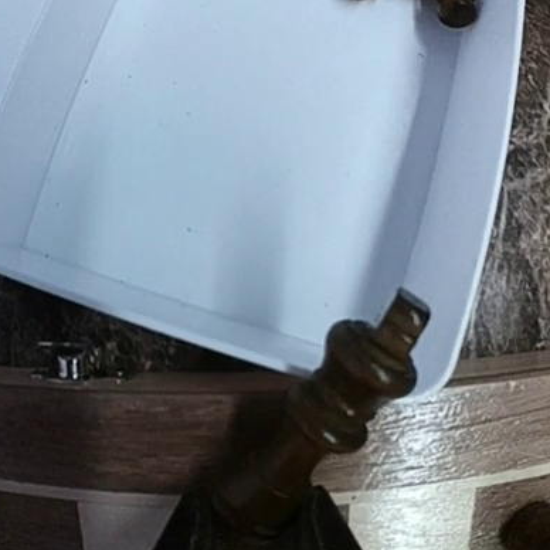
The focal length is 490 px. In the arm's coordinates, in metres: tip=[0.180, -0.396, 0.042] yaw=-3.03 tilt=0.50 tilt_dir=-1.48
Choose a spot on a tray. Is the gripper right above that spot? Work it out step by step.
Tray: at (141, 112)
Going straight down, the gripper lands at: (254, 465)
Offset right in the image ≈ -0.028 m
Offset up in the image ≈ 0.093 m
Image right, in the arm's axes = (cos(yaw), sin(yaw)) = (cos(-3.03), sin(-3.03)) = (-0.994, -0.111)
Image up, in the arm's axes = (-sin(yaw), cos(yaw)) = (0.111, -0.994)
Move = offset right × image right + offset up × image up = -0.028 × (-0.994, -0.111) + 0.093 × (0.111, -0.994) = (0.038, -0.089) m
New position = tip + move = (0.180, -0.396) + (0.038, -0.089) = (0.218, -0.485) m
Distance to move = √(0.038² + (-0.089)²) = 0.097 m
Lined up (within 0.02 m)? 0.097 ≥ 0.02, so no
